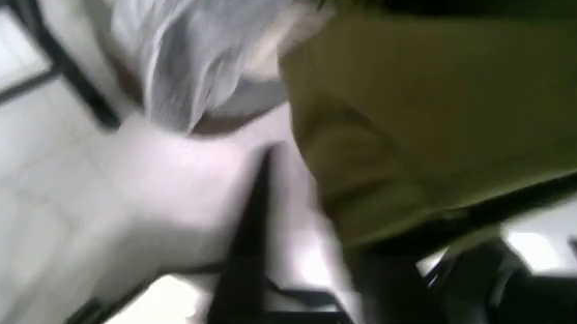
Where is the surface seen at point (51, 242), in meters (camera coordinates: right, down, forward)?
(-0.396, 0.135, 0.541)

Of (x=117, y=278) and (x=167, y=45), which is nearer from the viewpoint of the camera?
(x=167, y=45)

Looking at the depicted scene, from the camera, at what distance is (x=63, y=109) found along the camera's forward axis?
1.899 ft

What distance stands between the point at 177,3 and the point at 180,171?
1.574 ft

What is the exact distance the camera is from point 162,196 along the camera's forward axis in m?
0.638

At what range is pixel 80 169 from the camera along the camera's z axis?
0.577 meters

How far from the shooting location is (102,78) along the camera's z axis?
61.5 centimetres

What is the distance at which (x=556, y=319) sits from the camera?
0.282 metres

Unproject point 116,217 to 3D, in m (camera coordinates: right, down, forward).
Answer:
(-0.311, 0.101, 0.594)

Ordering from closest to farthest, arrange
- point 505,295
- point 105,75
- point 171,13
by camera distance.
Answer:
point 171,13, point 505,295, point 105,75

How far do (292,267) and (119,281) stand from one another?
355 mm

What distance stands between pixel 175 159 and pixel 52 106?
233 millimetres

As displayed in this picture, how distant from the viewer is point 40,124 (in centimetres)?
55.9

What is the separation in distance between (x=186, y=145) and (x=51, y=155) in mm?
236

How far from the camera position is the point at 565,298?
28.7 centimetres

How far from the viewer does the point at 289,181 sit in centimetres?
80.8

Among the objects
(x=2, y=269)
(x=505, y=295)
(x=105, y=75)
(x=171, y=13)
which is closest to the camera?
(x=171, y=13)

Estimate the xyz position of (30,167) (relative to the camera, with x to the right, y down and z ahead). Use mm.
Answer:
(-434, 9, 543)

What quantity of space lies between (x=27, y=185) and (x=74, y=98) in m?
0.169

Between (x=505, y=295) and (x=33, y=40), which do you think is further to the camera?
(x=33, y=40)

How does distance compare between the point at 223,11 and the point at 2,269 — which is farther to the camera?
the point at 2,269

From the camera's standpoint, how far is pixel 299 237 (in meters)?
0.774

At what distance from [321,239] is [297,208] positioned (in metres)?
0.098
